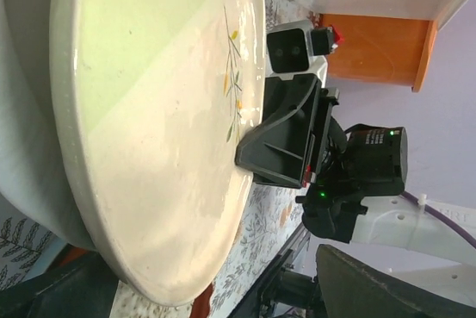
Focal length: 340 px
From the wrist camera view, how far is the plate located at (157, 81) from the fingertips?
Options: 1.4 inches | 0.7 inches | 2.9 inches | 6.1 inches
2.9 inches
